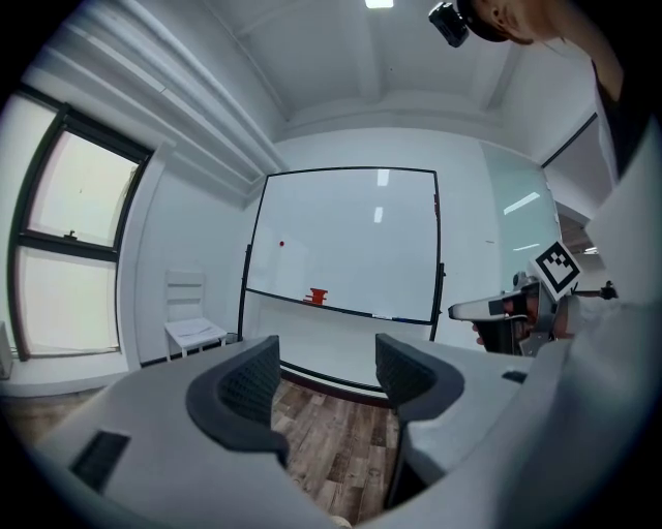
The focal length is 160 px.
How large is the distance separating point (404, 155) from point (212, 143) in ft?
5.814

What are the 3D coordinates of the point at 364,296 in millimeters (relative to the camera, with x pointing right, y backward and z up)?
(192, -837, -195)

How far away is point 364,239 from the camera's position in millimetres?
880

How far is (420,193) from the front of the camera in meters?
0.834

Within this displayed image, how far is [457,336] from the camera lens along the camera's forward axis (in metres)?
0.885

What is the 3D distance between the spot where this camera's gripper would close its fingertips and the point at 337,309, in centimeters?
78.6

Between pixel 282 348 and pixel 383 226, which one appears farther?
pixel 282 348

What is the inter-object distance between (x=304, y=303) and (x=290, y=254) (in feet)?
1.050

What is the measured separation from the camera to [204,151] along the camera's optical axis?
1.009 meters

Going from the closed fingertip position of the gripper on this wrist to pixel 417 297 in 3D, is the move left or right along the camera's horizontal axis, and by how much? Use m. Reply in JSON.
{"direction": "right", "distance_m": 0.463}

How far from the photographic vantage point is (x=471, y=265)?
0.933m

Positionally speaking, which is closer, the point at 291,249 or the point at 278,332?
the point at 291,249

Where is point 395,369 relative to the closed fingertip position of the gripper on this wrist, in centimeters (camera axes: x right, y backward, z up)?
(2.4, 4.6, 0.0)

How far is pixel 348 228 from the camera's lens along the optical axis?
2.994ft

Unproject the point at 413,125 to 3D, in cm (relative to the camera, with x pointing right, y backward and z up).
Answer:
(89.9, -125.2, 146.0)

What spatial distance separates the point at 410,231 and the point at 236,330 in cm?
177.8

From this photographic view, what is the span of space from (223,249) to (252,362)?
172.4 cm

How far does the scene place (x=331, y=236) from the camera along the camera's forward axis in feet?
3.056

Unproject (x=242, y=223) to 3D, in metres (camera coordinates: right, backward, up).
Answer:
(-0.971, -1.593, 0.414)

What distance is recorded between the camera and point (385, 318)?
2.539 feet

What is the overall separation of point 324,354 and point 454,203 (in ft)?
5.287

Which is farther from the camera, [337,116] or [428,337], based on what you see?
[337,116]

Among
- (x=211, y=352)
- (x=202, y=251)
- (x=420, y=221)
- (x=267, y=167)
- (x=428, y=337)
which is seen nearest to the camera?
(x=211, y=352)

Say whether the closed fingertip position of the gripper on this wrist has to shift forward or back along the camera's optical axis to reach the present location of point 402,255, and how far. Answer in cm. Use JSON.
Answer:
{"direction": "forward", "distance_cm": 70.6}

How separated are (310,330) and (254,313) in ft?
1.940

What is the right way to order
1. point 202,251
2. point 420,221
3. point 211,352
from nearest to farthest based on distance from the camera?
point 211,352, point 420,221, point 202,251

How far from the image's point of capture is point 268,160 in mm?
1331
